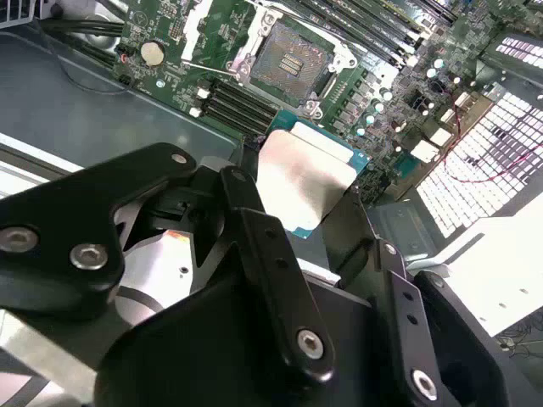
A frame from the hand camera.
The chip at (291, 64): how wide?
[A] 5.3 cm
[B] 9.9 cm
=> A
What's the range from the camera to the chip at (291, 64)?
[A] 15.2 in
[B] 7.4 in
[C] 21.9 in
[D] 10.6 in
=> D
